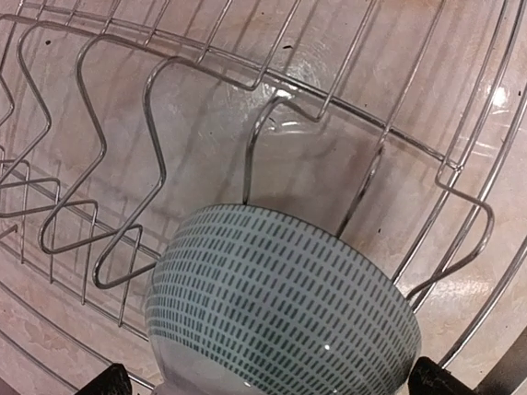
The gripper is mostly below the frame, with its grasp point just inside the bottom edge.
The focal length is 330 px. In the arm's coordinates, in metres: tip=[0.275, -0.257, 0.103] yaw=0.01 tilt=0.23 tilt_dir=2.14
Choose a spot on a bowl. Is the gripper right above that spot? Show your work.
Bowl: at (284, 340)
Where the gripper would land: (269, 382)
Error right in the picture ≈ 0.005 m
Error up in the picture ≈ 0.024 m
Picture right, in the arm's axes = (cos(yaw), sin(yaw)) = (cos(0.01), sin(0.01)) = (1.000, 0.010)
Picture up, in the arm's axes = (-sin(yaw), cos(yaw)) = (-0.010, 1.000)
Move = error right * picture right + error up * picture up = 0.005 * (1.000, 0.010) + 0.024 * (-0.010, 1.000) = (0.005, 0.024) m
Goal = tip + move = (0.275, -0.257) + (0.005, 0.024) = (0.280, -0.233) m
Distance to move = sqrt(0.005^2 + 0.024^2) = 0.025 m
Lined up (within 0.02 m)? 0.025 >= 0.02, so no
